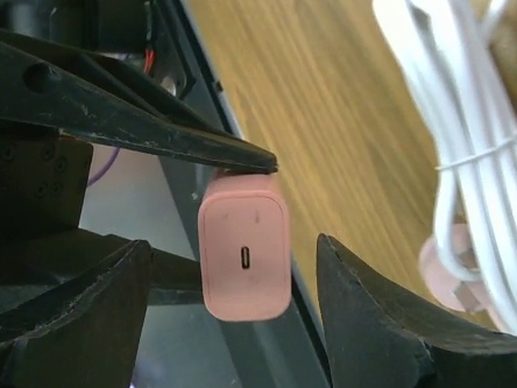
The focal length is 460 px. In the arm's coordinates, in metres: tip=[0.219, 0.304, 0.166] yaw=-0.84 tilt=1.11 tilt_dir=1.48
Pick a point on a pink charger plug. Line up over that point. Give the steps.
Pink charger plug: pixel (242, 217)
Spot straight below the gripper: (232, 245)
Offset right in the picture: about 0.009 m
Offset up in the picture: about 0.012 m
Picture right, in the arm's axes = (cos(yaw), sin(yaw)) = (cos(-0.84), sin(-0.84)) = (0.667, -0.745)
Picture up, in the arm's axes = (-sin(yaw), cos(yaw)) = (0.745, 0.667)
Move = offset right * picture right + offset up * picture up = 0.009 * (0.667, -0.745) + 0.012 * (0.745, 0.667) = (0.015, 0.001) m
Goal = tip + move = (0.219, 0.304) + (0.015, 0.001) = (0.234, 0.305) m
Length of the move = sqrt(0.015^2 + 0.001^2) = 0.015 m
Lined up already (within 0.02 m)? 0.015 < 0.02, so yes
